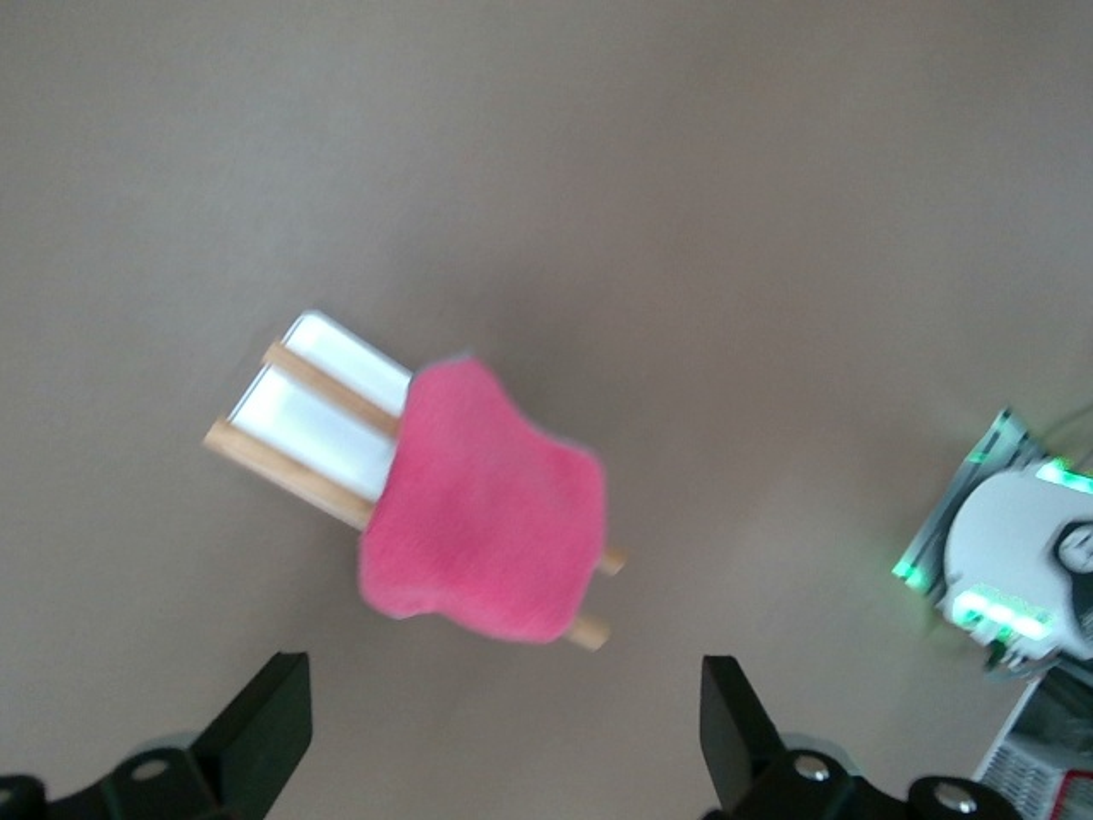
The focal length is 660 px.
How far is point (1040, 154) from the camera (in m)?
0.605
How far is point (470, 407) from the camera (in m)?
0.367
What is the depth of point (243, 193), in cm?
40.1
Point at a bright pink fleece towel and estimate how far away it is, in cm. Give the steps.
Position in the image: (484, 537)
Opposite edges: (457, 622), (522, 417)
Size in pixels = √((522 − 457)² + (622 − 417)²) = 215 px
Physical size ≈ 12.5 cm
Depth = focal length × physical size / size in pixels = 660 × 12.5 / 215 = 38.4 cm
